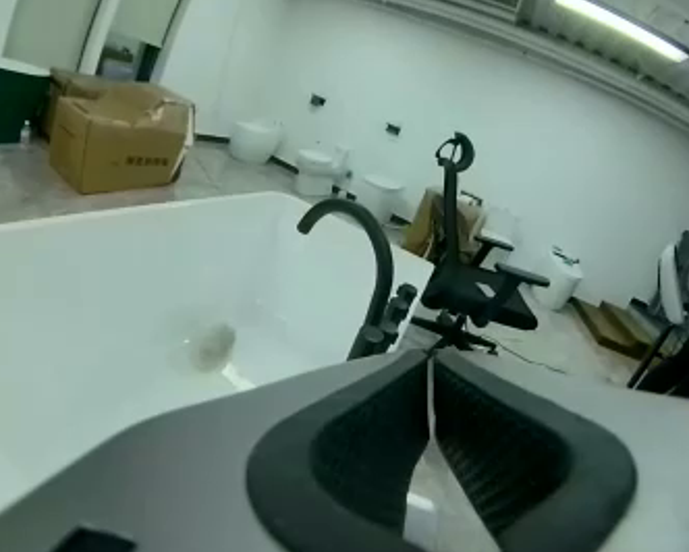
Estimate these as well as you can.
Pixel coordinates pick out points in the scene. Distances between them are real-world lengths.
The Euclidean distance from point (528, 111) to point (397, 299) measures 11.0 feet.
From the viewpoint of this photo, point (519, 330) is 7.2 feet away.
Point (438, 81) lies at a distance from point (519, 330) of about 9.4 feet.
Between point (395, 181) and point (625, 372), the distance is 9.8 feet.
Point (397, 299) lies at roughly 2.2 feet from the camera.
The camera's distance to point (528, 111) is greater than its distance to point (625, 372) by 2.6 feet.
